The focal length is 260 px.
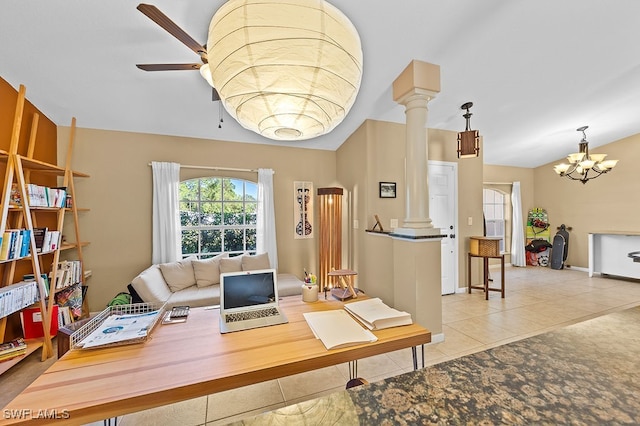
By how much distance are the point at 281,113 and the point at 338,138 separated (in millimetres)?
3205

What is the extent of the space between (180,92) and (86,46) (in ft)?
2.52

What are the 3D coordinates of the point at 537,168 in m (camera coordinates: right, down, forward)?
(5.27, -1.08, 6.40)

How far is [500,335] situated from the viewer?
2.72m

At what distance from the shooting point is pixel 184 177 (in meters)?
3.66

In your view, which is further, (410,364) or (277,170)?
(277,170)

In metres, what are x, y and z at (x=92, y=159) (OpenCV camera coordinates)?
(-2.83, -0.66, 3.28)

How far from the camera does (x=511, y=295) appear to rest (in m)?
4.02

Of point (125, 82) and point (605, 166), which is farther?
point (605, 166)

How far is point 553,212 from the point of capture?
612cm

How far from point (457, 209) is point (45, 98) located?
17.4ft

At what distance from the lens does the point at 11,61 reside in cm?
215

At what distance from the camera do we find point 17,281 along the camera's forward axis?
8.12ft

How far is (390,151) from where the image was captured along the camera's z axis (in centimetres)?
364

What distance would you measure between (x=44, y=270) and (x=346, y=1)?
13.0 ft

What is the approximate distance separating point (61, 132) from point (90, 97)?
85cm

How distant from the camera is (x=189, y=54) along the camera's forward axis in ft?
7.25

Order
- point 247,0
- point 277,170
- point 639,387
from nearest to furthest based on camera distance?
point 639,387, point 247,0, point 277,170

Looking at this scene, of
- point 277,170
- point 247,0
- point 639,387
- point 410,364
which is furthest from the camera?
point 277,170

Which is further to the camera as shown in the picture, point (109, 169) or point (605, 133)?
point (605, 133)

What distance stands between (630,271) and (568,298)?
2.13 meters

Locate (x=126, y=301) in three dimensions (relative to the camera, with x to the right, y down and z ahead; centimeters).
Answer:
(-199, 91, 271)

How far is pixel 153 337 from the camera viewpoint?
4.11 ft
